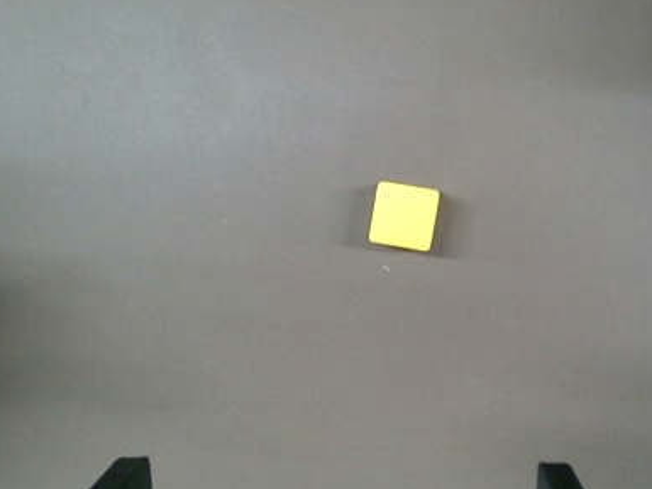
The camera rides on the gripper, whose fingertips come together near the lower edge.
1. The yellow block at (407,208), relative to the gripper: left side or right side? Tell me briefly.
The yellow block at (407,208)? right.
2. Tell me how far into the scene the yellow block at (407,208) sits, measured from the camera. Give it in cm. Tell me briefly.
The camera is 52.5 cm from the yellow block at (407,208).
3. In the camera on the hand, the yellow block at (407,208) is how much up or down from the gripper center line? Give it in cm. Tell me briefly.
Just 4.3 cm up.
